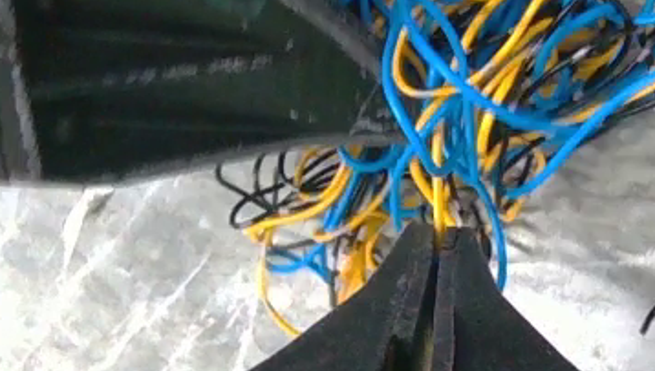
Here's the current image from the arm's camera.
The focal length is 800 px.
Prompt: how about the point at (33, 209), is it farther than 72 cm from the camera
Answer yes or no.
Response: no

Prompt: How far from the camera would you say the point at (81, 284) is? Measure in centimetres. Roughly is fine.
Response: 28 cm

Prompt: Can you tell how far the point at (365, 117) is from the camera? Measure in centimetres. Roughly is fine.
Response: 17 cm

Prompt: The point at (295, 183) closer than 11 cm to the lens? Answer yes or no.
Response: no

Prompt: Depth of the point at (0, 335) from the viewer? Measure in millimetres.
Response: 305 mm

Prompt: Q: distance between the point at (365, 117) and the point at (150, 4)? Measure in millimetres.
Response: 49 mm

